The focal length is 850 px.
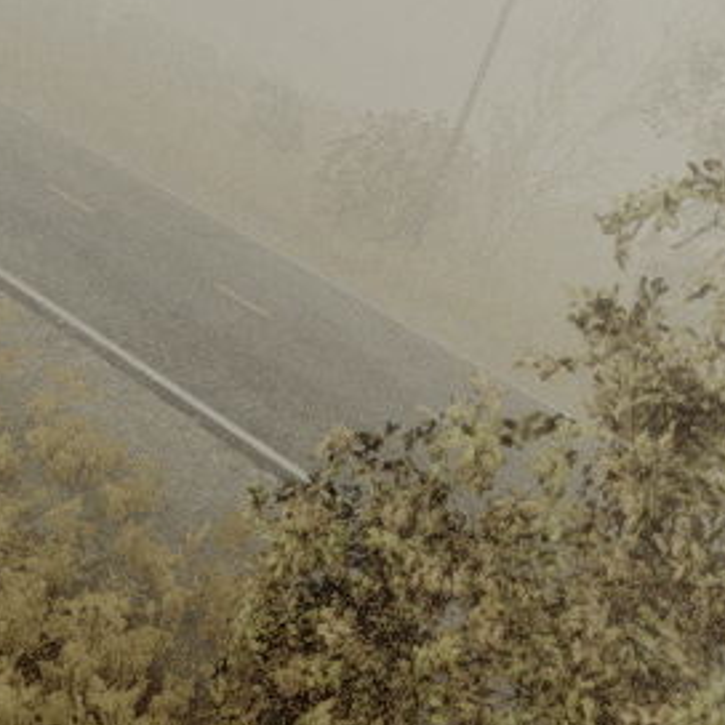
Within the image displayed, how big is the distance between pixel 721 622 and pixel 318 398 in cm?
952

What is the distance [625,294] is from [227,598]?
73.3 ft

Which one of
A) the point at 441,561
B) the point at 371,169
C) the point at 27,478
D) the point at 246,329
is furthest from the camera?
the point at 371,169

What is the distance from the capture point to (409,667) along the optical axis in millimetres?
6171

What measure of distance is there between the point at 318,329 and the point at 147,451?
19.1 feet

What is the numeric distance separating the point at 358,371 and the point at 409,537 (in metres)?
9.07

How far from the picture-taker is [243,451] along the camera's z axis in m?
12.6

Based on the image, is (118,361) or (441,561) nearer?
(441,561)

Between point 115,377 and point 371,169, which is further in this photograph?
point 371,169

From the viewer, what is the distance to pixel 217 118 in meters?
32.2

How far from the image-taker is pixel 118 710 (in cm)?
803

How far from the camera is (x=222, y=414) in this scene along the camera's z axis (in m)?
13.1

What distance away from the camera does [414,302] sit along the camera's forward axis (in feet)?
70.3

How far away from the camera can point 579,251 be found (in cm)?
3188

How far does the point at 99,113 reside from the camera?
88.0 feet

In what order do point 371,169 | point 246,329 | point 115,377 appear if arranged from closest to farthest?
point 115,377, point 246,329, point 371,169

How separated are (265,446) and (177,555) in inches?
115

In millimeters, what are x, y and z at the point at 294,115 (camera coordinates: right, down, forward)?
(-2337, -8900, 31024)

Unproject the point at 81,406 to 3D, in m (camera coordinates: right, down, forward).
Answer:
(-3.93, 0.62, 12.44)

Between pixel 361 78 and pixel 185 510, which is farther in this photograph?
pixel 361 78

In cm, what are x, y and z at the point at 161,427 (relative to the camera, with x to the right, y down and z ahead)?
(-286, 94, 1260)

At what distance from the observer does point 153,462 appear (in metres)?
11.6
